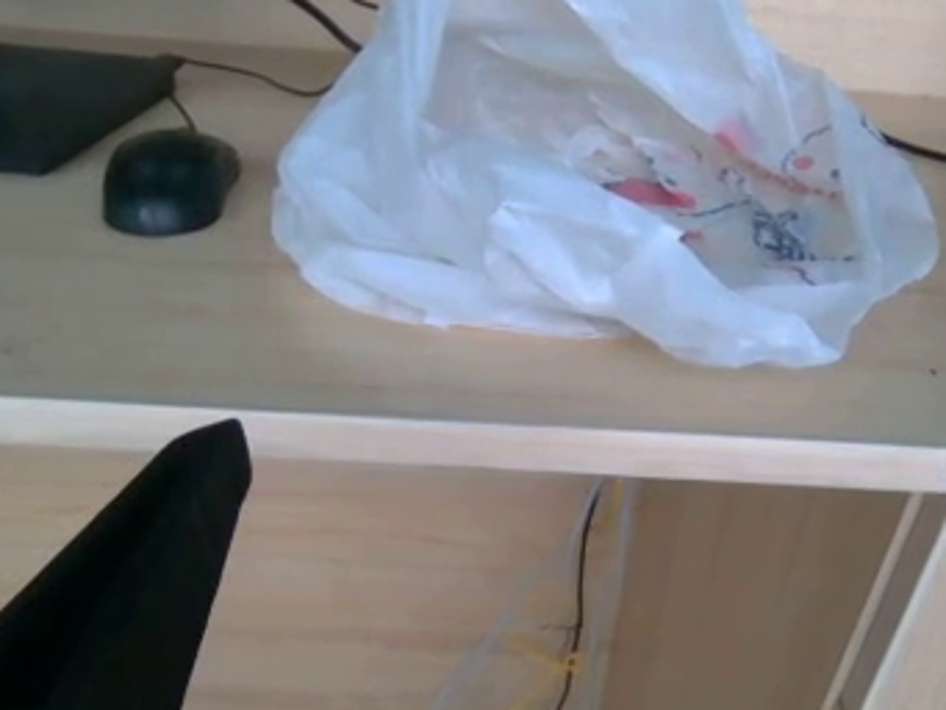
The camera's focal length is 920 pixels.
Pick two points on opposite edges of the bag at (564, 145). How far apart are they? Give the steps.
Actual size ~ 29.4 cm
Opposite edges: (314, 110), (921, 196)
Size in the image = sqrt((921 - 314)**2 + (196 - 110)**2) = 613 px
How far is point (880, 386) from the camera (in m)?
0.35
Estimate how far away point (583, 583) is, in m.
0.98
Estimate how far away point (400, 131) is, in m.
0.36
